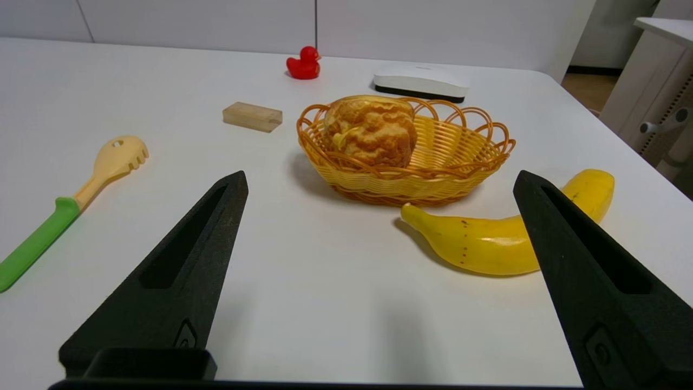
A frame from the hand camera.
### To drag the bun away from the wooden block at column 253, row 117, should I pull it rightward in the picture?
Yes

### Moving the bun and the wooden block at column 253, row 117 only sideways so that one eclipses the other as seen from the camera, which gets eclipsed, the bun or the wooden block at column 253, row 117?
The wooden block

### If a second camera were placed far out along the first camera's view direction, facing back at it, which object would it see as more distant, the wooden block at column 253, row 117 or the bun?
The bun

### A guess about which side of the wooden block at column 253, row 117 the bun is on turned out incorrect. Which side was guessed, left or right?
Left

